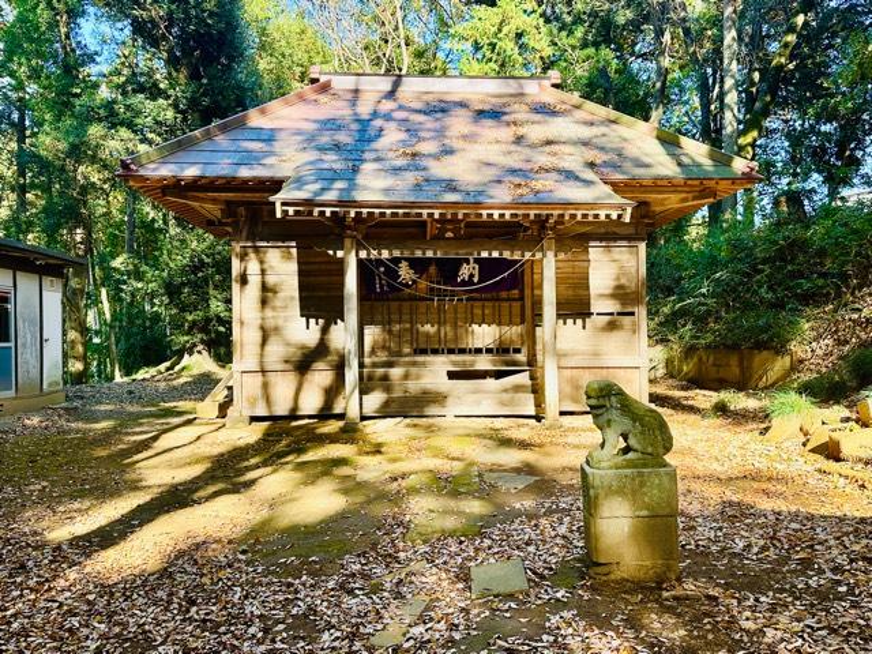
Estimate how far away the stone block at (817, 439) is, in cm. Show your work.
Edge pixels: (822, 425), (822, 456)
Actual size: about 34.1 cm
Size in pixels = 456 - 425 = 31 px
Focal length: about 560 px
Distance from the camera = focal length * actual size / size in pixels = 560 * 34.1 / 31 = 616.0 cm
